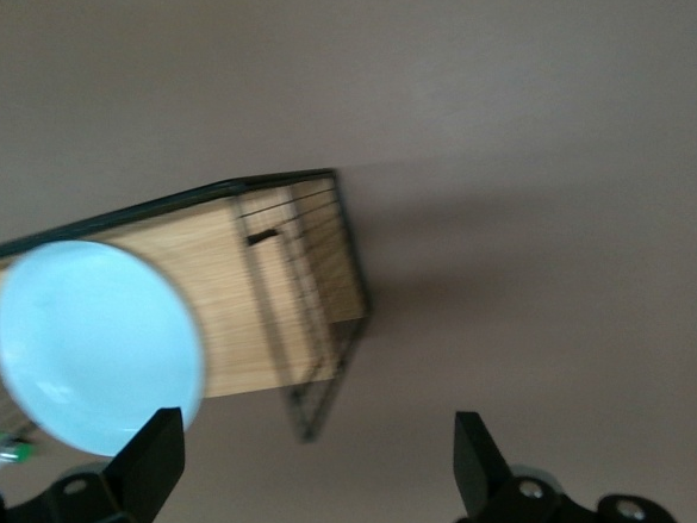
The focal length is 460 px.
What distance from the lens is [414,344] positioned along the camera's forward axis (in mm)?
505

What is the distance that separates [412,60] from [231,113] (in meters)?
0.195

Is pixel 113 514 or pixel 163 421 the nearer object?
pixel 113 514

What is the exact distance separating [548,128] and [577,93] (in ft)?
0.125

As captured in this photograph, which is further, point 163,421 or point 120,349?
point 120,349

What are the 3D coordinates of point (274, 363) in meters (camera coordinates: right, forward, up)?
(-0.058, 0.363, -0.080)

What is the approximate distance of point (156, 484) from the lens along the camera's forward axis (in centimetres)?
13.0

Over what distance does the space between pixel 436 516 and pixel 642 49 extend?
53.8 cm

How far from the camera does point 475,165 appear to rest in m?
0.450

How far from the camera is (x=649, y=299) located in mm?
446

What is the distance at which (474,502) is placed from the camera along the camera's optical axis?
123 millimetres

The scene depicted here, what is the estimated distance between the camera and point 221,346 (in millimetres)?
369

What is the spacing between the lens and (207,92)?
48.6cm

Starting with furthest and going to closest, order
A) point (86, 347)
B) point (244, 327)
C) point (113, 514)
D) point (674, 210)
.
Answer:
point (674, 210) → point (86, 347) → point (244, 327) → point (113, 514)

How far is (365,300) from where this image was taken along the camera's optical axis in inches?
19.60

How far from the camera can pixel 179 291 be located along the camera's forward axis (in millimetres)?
364

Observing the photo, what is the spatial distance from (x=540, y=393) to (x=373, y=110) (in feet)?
1.132

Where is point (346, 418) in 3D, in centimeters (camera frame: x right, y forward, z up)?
(-0.3, 54.3, -18.4)

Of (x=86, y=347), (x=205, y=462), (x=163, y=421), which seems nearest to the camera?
(x=163, y=421)

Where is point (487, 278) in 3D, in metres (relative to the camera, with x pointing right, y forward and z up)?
(0.144, 0.473, -0.017)

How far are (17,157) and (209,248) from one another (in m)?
0.369

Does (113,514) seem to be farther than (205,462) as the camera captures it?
No

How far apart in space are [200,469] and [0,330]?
0.318 metres
